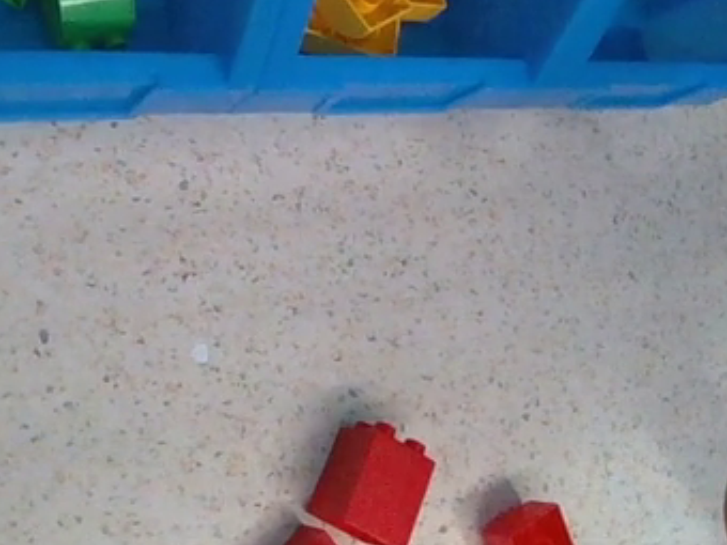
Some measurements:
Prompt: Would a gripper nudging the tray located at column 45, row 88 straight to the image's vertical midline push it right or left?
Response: right

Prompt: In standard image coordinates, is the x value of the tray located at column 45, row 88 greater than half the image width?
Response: no

